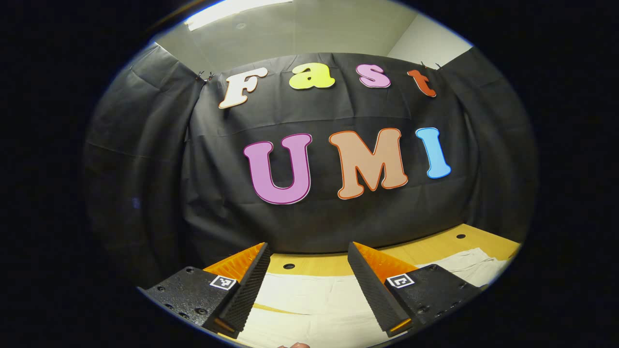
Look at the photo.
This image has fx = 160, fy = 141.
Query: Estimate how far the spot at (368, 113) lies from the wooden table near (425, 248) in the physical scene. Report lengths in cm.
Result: 82.1 centimetres or so.
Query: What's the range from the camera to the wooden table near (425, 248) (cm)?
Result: Around 51.4 centimetres.
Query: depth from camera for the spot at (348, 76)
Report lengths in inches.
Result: Approximately 26.4 inches.
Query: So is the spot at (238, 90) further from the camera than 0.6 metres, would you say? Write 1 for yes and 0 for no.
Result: 1
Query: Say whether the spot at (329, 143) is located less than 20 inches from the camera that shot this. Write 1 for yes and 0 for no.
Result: 0
